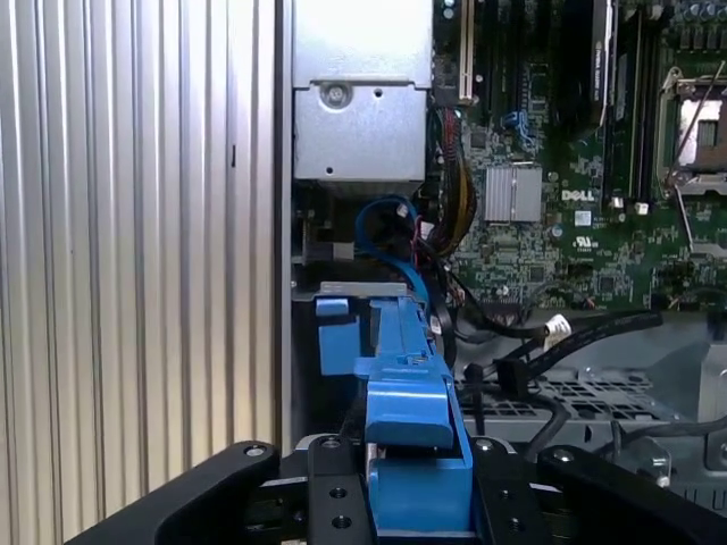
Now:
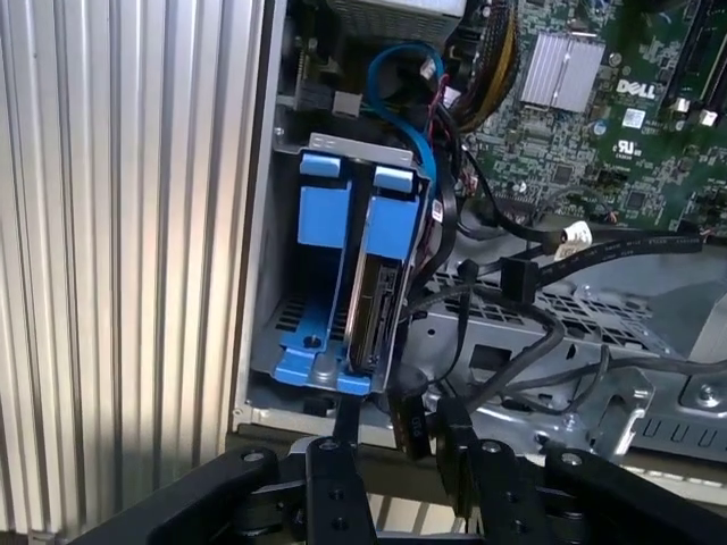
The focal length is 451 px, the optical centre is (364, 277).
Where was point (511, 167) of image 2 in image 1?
[491, 275]
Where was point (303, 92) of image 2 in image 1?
[309, 251]
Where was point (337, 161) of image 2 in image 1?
[345, 301]
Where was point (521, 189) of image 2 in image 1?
[504, 292]
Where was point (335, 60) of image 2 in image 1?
[329, 220]
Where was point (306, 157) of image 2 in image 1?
[319, 302]
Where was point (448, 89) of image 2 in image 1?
[423, 223]
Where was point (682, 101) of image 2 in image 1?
[616, 199]
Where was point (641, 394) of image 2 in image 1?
[659, 462]
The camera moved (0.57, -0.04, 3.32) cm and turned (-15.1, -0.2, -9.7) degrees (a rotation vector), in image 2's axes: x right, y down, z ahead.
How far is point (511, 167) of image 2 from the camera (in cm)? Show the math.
In image 1: (491, 275)
Lens distortion: small
Without the rotation = (491, 275) rotated by (15.1, 0.2, 9.7) degrees = (505, 176)
Shift in y = 176 - 167 = 9 px, too small to triangulate
Depth by eye ≈ 31.8 cm
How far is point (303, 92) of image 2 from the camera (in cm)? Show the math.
In image 1: (309, 251)
Lens distortion: small
Without the rotation = (309, 251) rotated by (15.1, 0.2, 9.7) degrees = (324, 118)
Shift in y = 118 - 92 = 26 px
Pixels from centre = 118 - 277 = -159 px
Depth = (focal length · move down - pixels from centre · move ahead) / shift = (451 · (-0.04) - (-159) · 3.32) / 26 = (-18.04 - (-527.88)) / 26 = 509.84 / 26 = 19.6 cm
